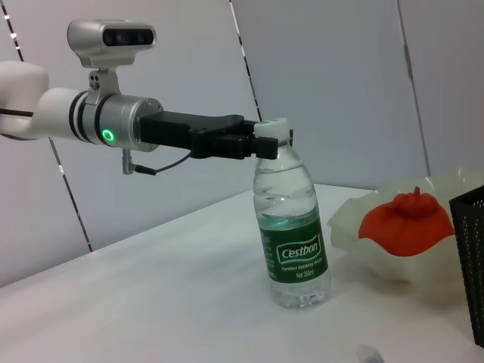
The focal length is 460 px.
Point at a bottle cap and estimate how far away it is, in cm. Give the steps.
Position in the image: (276, 128)
Opposite edges: (254, 129), (289, 129)
Apparent span = 289 - 254 = 35 px
Actual span: about 3.2 cm
Depth = focal length * actual span / apparent span = 460 * 3.2 / 35 = 42.1 cm
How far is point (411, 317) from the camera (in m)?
0.381
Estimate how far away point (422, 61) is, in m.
0.592
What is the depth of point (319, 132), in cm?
82.6
